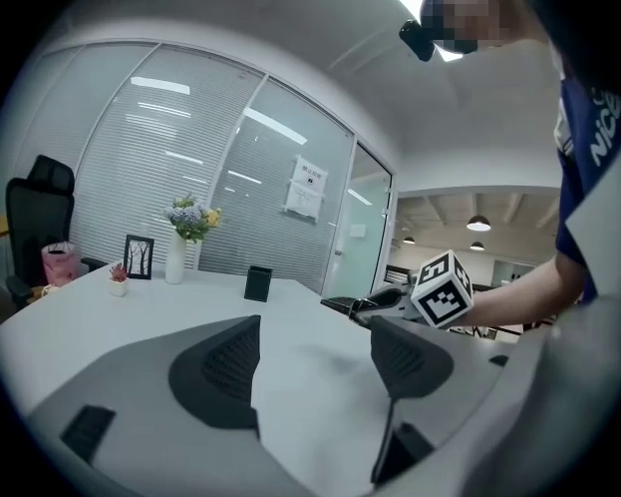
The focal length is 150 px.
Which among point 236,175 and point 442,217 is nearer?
point 236,175

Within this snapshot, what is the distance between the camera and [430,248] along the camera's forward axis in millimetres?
3420

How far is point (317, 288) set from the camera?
1404 millimetres

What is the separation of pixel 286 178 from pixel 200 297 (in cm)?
99.9

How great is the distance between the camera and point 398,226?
161.46 inches

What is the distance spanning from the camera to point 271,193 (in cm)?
106.4

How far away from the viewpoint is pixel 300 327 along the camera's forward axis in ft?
1.40

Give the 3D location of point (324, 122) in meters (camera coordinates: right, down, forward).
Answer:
(0.128, -1.240, 1.216)

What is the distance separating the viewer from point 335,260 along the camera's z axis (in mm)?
1575

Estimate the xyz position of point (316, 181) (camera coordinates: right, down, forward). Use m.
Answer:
(0.050, -0.591, 1.252)

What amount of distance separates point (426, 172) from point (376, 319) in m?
2.59

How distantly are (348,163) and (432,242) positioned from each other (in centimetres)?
358.6

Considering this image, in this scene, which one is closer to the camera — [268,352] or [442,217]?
[268,352]

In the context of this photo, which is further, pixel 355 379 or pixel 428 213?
pixel 428 213

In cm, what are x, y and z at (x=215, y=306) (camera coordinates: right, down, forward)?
(-29.4, 18.1, 41.1)

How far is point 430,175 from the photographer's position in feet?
5.48

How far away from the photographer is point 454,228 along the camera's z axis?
9.905ft

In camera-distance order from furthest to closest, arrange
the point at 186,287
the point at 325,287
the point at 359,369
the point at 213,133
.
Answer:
the point at 325,287
the point at 213,133
the point at 186,287
the point at 359,369

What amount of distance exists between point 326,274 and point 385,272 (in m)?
1.11

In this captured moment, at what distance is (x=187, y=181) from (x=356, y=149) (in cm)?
170.1

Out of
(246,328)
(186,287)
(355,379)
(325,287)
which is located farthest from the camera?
(325,287)

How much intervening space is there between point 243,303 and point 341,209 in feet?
4.02

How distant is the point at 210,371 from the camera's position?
0.148 ft
